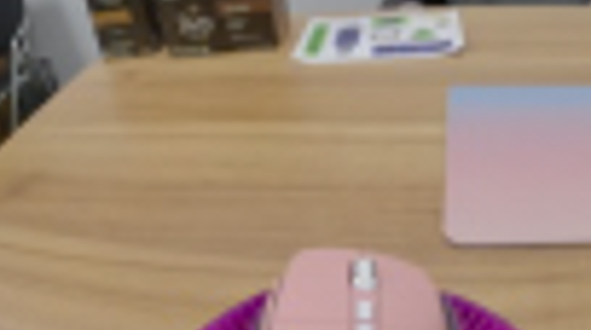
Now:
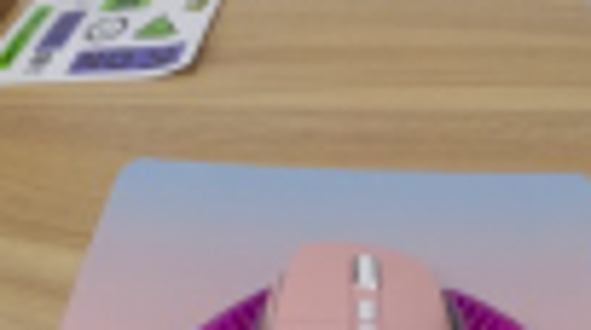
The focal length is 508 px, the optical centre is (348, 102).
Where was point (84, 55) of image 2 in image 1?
[378, 47]
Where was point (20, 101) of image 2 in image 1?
[343, 69]
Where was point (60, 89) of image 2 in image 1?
[373, 62]
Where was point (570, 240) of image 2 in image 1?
out of view
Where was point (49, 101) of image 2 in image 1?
[368, 68]
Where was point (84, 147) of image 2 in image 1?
[411, 85]
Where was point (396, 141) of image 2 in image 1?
[588, 76]
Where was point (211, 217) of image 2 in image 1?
[508, 104]
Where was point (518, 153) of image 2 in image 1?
out of view
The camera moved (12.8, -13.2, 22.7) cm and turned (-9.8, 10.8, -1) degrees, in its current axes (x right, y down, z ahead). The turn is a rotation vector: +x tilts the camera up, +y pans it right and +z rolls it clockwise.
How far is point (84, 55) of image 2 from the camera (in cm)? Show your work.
Same point in image 1: (378, 47)
Lens distortion: too large to triangulate
Estimated depth ~ 35.2 cm
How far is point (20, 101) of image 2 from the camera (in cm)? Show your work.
Same point in image 1: (343, 69)
Lens distortion: too large to triangulate
Estimated depth ~ 31.0 cm
